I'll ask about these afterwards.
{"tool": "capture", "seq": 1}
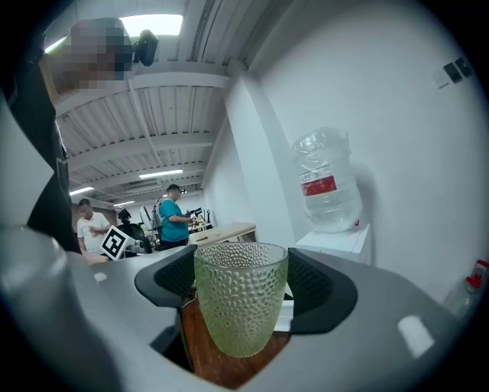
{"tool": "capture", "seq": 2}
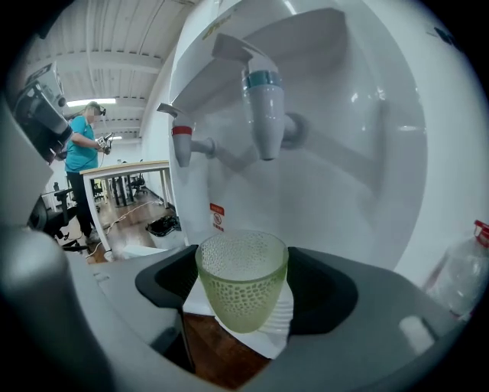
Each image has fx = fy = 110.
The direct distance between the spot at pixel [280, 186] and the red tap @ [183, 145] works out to twelve centimetres.
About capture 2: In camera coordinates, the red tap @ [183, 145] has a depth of twelve centimetres.
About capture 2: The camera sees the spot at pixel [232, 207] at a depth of fifteen centimetres.
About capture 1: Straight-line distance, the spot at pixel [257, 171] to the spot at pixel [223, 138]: one hundred eighty-one centimetres.
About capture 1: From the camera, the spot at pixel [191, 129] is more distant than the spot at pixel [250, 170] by one hundred thirty-four centimetres.
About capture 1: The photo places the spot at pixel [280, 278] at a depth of six centimetres.
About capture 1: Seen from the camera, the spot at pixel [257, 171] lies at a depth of one hundred six centimetres.
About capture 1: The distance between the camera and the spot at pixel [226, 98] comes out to one hundred thirty-seven centimetres.
